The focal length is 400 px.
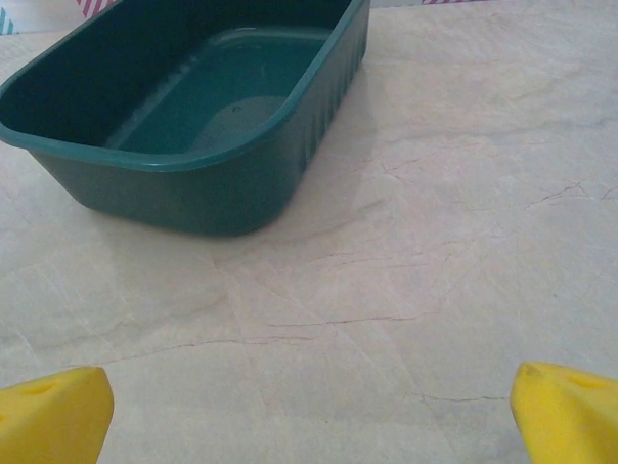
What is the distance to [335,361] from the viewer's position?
0.538 feet

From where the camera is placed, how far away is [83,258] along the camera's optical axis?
21.4 cm

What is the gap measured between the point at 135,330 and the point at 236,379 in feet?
0.183

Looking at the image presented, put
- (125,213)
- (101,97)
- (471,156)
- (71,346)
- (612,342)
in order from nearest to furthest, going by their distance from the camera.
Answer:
(612,342) < (71,346) < (125,213) < (471,156) < (101,97)

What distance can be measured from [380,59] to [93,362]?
0.912 feet

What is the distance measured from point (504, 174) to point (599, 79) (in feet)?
0.391

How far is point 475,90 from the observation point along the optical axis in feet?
0.896

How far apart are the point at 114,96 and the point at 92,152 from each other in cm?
13.3

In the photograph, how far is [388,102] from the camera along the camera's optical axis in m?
0.274

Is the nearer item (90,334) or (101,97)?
(90,334)

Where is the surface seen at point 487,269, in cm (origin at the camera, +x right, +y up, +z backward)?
(8.2, -1.7, -18.4)

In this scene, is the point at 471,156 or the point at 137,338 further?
the point at 471,156

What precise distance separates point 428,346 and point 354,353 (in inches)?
1.19

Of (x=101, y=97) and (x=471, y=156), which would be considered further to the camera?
(x=101, y=97)

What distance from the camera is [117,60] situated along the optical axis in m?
0.276

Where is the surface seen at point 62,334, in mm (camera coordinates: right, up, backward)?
(-115, -48, -185)

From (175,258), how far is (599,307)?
19.5 cm

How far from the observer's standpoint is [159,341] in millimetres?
178

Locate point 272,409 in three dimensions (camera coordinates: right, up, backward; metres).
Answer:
(-0.014, -0.068, -0.154)

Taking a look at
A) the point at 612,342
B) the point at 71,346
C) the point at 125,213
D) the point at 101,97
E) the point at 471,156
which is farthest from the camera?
the point at 101,97

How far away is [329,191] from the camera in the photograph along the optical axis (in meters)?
0.226

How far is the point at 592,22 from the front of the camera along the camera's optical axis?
314 mm

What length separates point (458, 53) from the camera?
1.001ft
